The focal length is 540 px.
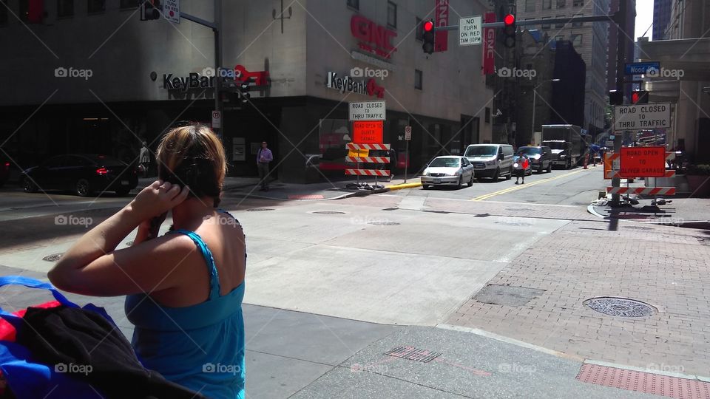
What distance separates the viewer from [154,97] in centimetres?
2620

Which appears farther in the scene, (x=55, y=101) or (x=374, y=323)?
(x=55, y=101)

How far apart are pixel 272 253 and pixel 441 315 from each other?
3.98 m

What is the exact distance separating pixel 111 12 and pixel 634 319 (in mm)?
27719

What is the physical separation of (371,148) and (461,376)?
18.0 meters

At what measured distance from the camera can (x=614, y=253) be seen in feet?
32.0

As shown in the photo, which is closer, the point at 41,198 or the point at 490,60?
the point at 41,198

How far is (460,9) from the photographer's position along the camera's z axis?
1576 inches

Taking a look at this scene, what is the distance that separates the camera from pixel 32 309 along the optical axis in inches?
60.9

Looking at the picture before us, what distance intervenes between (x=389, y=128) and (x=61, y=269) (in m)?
30.2

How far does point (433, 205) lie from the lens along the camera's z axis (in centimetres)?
1797

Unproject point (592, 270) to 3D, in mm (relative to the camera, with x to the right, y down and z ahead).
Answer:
(3648, 1095, 8297)

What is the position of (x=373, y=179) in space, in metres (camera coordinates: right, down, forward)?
(0.98, -1.10, 29.36)

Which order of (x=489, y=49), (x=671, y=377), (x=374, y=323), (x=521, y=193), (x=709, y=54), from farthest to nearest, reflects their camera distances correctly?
(x=489, y=49) > (x=521, y=193) > (x=709, y=54) > (x=374, y=323) > (x=671, y=377)

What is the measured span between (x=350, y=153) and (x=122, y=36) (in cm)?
1352

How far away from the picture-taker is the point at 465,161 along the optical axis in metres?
25.5

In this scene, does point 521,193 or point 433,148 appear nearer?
point 521,193

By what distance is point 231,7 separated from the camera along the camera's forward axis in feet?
78.9

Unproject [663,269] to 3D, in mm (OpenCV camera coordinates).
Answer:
(4821, 1091, 8445)

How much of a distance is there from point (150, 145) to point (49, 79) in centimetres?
768

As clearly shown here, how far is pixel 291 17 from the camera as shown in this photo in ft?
75.6

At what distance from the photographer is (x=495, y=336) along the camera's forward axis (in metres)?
5.19

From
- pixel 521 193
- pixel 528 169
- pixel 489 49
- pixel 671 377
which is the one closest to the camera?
pixel 671 377
